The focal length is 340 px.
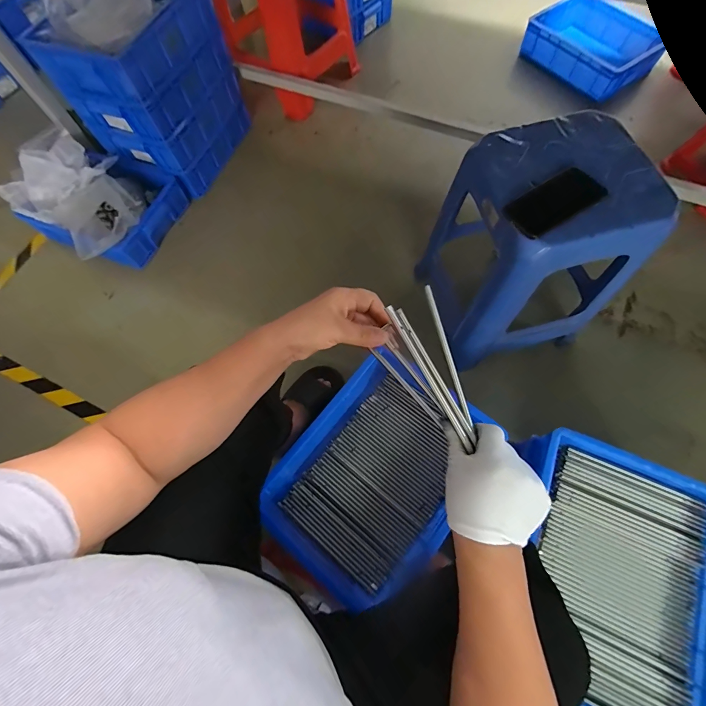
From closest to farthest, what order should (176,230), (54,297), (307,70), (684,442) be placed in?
1. (684,442)
2. (54,297)
3. (307,70)
4. (176,230)

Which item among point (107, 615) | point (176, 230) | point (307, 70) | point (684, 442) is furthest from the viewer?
point (176, 230)

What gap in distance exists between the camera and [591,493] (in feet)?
2.112

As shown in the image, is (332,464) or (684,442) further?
(684,442)

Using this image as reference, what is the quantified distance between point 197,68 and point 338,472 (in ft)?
3.934

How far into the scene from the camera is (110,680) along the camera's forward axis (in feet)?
0.557

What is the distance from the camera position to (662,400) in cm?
120.0

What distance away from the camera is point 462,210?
878mm

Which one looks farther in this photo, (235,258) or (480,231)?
(235,258)

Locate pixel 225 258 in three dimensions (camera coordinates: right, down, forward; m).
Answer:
(-0.514, -0.380, 1.384)

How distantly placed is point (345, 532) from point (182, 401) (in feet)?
1.612

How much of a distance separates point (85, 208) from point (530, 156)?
1.156 meters

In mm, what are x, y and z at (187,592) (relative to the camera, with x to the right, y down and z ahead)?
(-119, 173, 247)

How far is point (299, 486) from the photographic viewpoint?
28.07 inches

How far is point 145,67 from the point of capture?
90.4 cm

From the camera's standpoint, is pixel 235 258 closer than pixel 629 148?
No

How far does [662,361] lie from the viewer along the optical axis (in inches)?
48.11

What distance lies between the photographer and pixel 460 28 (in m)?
1.348

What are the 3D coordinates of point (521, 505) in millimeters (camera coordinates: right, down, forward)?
(153, 138, 311)

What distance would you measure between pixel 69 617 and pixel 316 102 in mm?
1496

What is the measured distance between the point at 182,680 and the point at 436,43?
6.324ft

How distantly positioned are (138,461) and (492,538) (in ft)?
1.081

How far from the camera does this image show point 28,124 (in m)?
1.468
